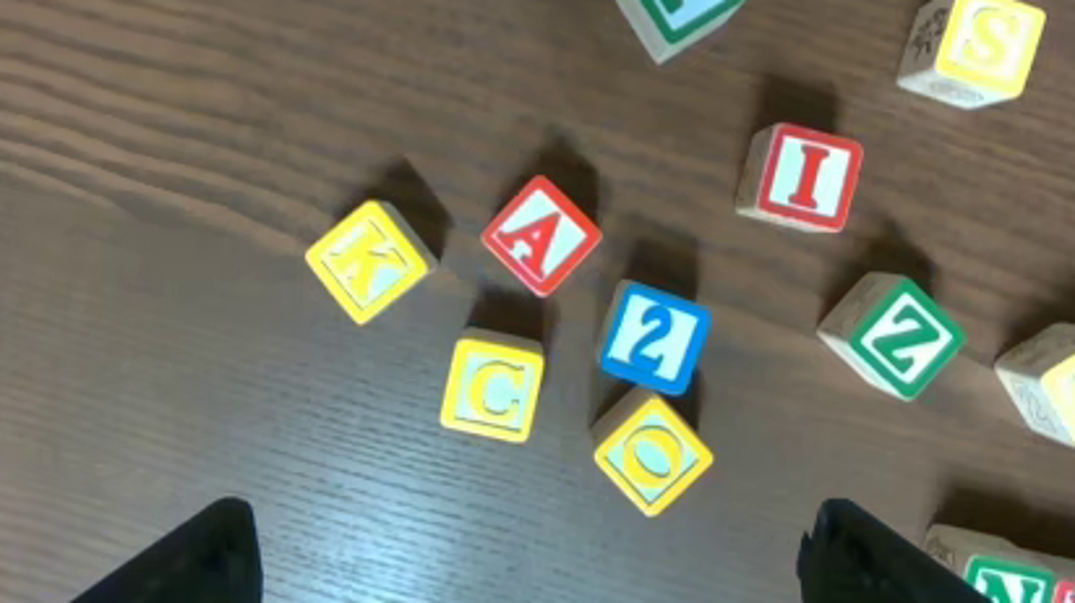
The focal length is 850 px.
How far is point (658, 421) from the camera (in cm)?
27.7
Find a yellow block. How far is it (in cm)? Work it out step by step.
Location: (371, 259)
Edges: (329, 291), (409, 228)
Apparent size = √((409 - 329)² + (291 - 228)²) = 102 px
True size ≈ 3.3 cm
Depth = focal length · true size / apparent size = 850 · 3.3 / 102 = 27.5 cm
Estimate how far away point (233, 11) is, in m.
0.305
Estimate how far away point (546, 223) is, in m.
0.276
